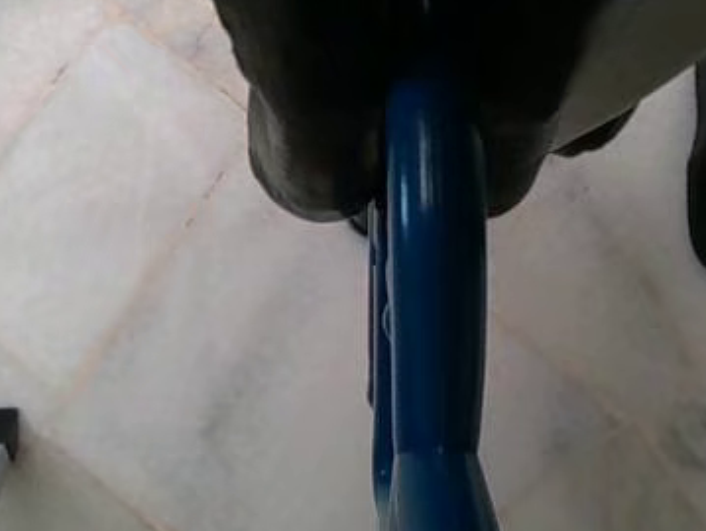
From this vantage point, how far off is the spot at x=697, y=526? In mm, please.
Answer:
About 595 mm.
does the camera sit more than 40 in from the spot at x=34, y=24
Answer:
No.
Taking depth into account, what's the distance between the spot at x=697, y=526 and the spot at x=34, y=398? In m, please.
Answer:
About 0.510 m.
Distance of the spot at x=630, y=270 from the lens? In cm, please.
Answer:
About 59.4 cm.
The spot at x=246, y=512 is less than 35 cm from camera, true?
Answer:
No.
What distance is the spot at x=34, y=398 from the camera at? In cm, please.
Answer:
About 58.8 cm.
